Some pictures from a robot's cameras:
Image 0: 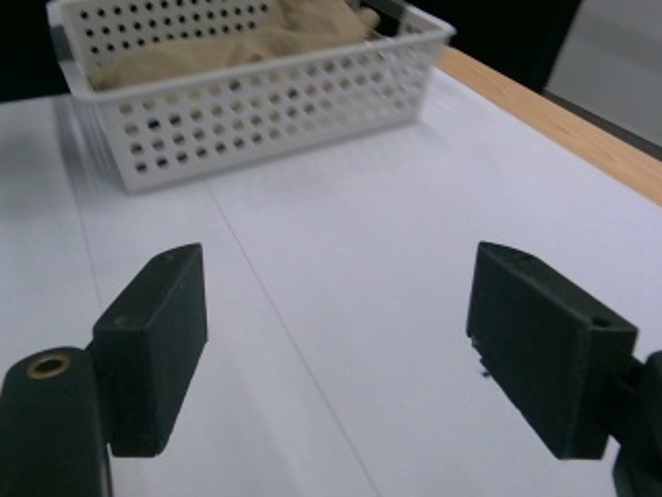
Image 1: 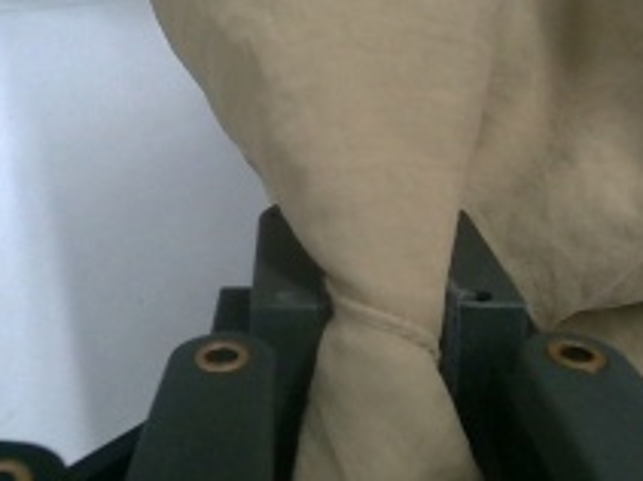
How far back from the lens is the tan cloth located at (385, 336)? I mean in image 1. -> about 7.8 cm
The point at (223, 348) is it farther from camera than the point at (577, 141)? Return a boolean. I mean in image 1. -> false
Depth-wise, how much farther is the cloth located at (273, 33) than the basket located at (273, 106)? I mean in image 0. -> about 5.1 cm
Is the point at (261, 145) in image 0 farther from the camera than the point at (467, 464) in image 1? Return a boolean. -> true
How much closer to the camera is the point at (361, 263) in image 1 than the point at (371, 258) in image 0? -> 21.9 cm
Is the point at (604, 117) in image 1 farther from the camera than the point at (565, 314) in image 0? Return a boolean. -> true
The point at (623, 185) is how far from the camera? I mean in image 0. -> about 37.3 cm
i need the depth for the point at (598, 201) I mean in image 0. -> about 35.7 cm
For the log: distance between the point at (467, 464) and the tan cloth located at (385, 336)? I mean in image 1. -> about 1.6 cm
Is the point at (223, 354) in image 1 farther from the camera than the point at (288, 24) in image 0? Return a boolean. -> false
